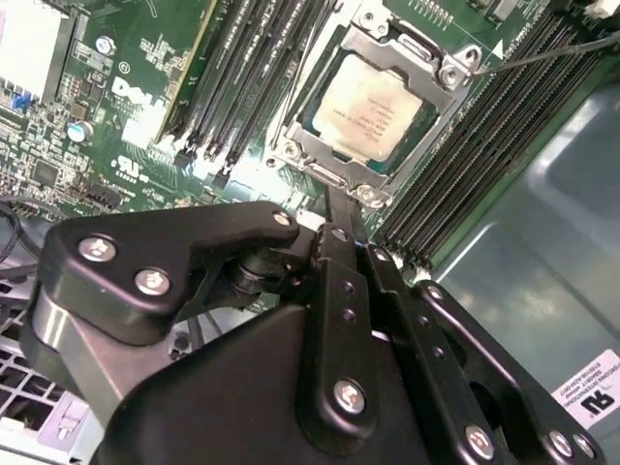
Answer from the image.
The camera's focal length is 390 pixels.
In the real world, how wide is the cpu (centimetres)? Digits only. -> 4.3
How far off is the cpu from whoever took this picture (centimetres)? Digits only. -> 18.3
